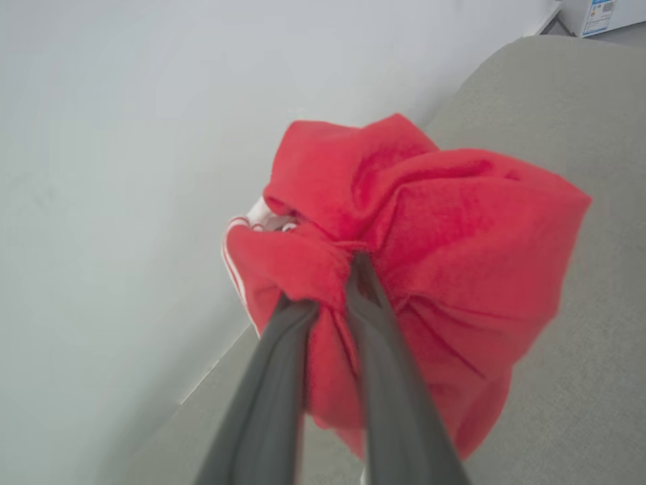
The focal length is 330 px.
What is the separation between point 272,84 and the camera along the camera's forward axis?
0.46 m

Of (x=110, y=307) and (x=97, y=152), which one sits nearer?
(x=97, y=152)

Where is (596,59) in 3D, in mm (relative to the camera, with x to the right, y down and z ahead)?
(464, -311, 494)

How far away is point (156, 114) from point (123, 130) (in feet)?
0.13

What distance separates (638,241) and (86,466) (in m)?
0.90

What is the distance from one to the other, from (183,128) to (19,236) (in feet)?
0.70

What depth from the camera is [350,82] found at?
0.54 m

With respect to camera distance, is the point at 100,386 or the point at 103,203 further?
the point at 100,386

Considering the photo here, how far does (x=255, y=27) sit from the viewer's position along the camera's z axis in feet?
1.34

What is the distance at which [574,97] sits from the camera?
464 mm

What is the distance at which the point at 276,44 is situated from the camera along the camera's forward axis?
17.13 inches

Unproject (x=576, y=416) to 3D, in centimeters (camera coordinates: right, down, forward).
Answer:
(23.1, 16.0, 27.8)

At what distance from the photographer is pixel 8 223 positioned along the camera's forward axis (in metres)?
0.36

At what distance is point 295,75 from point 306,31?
59 mm

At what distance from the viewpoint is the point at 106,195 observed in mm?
404

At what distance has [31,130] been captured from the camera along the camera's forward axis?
1.084ft

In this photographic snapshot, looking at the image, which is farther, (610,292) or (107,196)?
(107,196)
